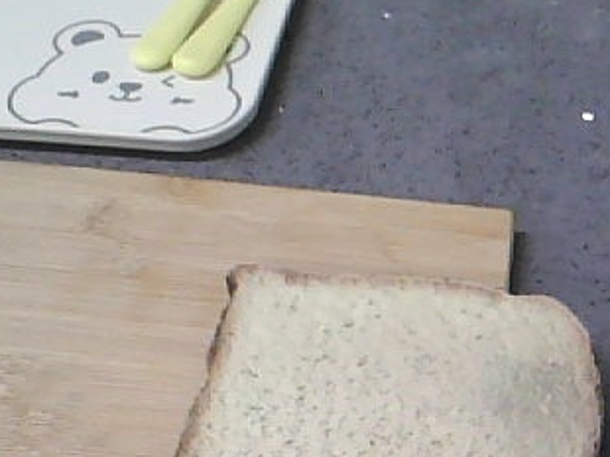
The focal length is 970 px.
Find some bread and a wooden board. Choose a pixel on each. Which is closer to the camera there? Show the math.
Bread: at (382, 412), depth ≈ 32.6 cm
Wooden board: at (0, 339), depth ≈ 36.7 cm
Compare the depths: 32.6 < 36.7
Answer: bread
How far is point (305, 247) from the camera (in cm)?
40.0
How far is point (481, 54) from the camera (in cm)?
52.2
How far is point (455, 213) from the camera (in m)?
0.41
